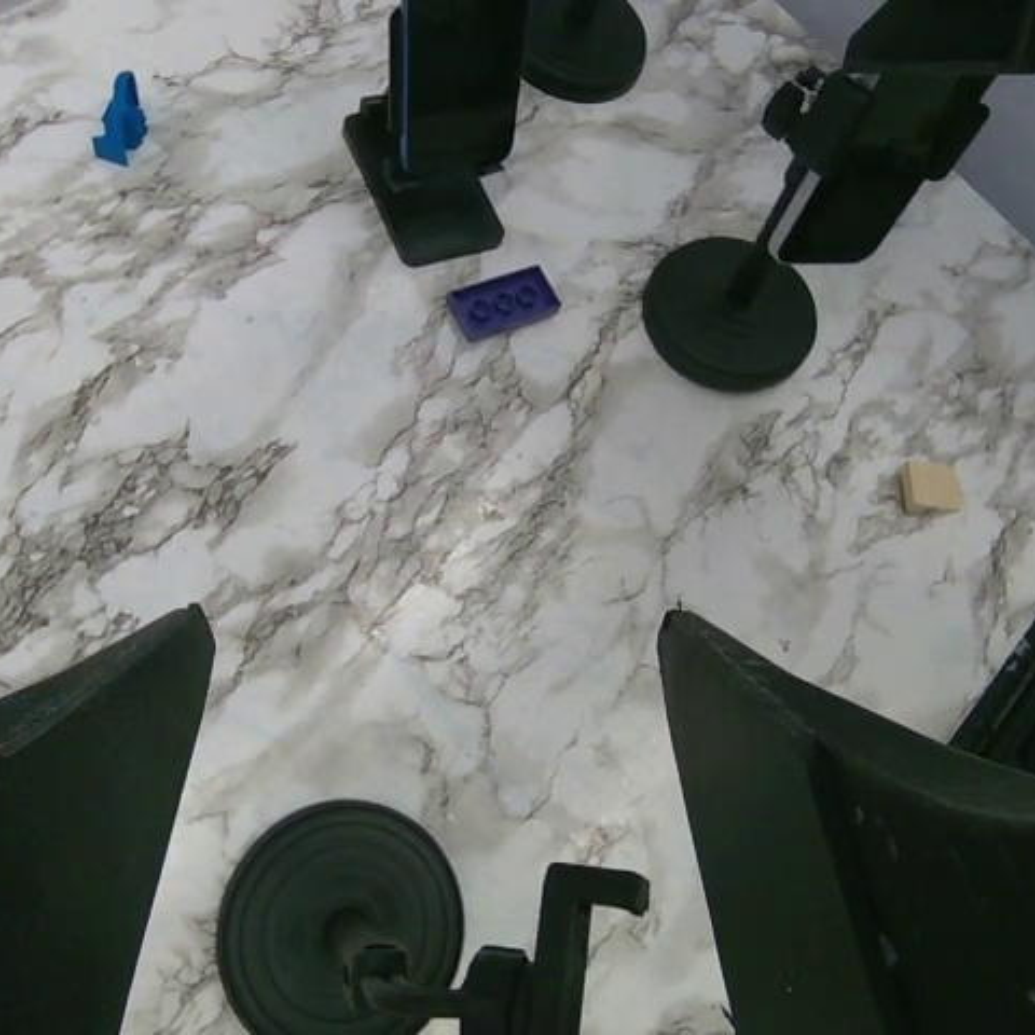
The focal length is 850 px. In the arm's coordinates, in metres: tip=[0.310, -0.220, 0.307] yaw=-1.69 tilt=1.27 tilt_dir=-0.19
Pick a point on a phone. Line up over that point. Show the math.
Phone: at (456, 48)
Where the gripper would land: (335, 789)
Error right in the image: about 0.034 m
Error up in the image: about 0.359 m
Image right, in the arm's axes = (cos(yaw), sin(yaw)) = (cos(-1.69), sin(-1.69)) = (-0.119, -0.993)
Image up, in the arm's axes = (-sin(yaw), cos(yaw)) = (0.993, -0.119)
Move = error right * image right + error up * image up = 0.034 * (-0.119, -0.993) + 0.359 * (0.993, -0.119) = (0.352, -0.076) m
Goal = tip + move = (0.310, -0.220) + (0.352, -0.076) = (0.662, -0.296) m
Length of the move = sqrt(0.352^2 + (-0.076)^2) = 0.360 m
Lined up to begin with (within 0.02 m)? 0.360 >= 0.02, so no
